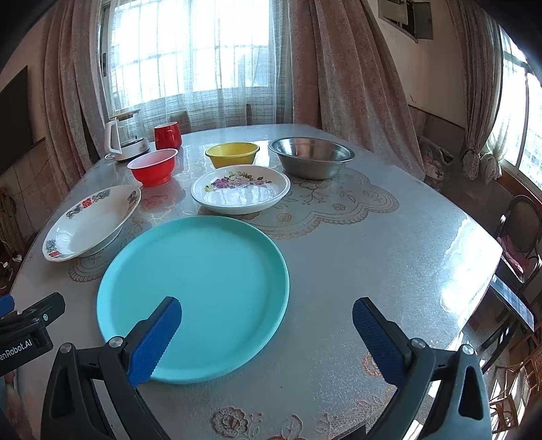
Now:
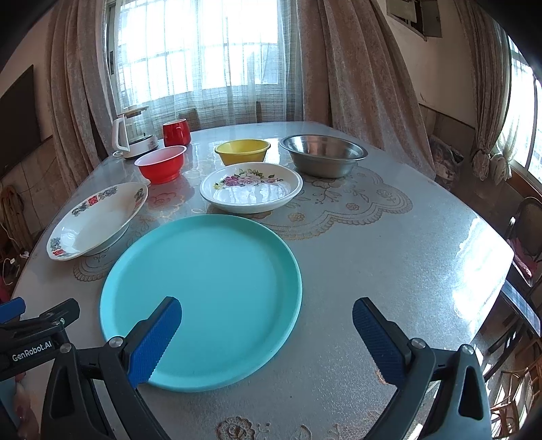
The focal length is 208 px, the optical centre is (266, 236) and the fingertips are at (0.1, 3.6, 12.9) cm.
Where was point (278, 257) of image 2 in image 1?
[267, 256]
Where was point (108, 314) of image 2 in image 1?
[105, 314]
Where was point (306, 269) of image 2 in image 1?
[293, 267]
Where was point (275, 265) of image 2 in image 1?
[265, 264]
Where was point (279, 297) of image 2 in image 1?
[268, 293]
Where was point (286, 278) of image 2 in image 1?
[274, 276]
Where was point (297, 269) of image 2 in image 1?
[284, 267]
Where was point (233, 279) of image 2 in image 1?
[224, 277]
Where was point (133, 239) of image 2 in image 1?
[127, 240]
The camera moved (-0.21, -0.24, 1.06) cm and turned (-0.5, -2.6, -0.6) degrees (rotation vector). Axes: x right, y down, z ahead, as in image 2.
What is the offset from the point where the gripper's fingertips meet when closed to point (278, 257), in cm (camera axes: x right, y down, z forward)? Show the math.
Same point in image 1: (267, 256)
Lens distortion: small
Without the rotation = (267, 256) rotated by (0.5, 2.6, 0.6) degrees = (276, 254)
Shift in y = 254 - 257 = -3 px, too small to triangulate
Depth by eye ≈ 20.8 cm
Right of the camera = (x - centre x) * depth / focal length = (278 - 266) * 20.8 / 208 = 1.2 cm
Down from the camera = (y - centre y) * depth / focal length = (257 - 236) * 20.8 / 208 = 2.1 cm
Offset = (right, down, depth) - fingertips = (1.2, 2.1, 20.8) - (0.1, 3.6, 12.9) = (1.1, -1.5, 7.9) cm
Between the fingers? no
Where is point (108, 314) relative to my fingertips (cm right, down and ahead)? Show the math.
Same point in image 1: (105, 314)
Lens distortion: too large to triangulate
Depth by eye ≈ 14.7 cm
Right of the camera ≈ -15.2 cm
Down from the camera ≈ 7.6 cm
Offset = (right, down, depth) - fingertips = (-15.2, 7.6, 14.7) - (0.1, 3.6, 12.9) = (-15.3, 4.0, 1.8) cm
Between the fingers? no
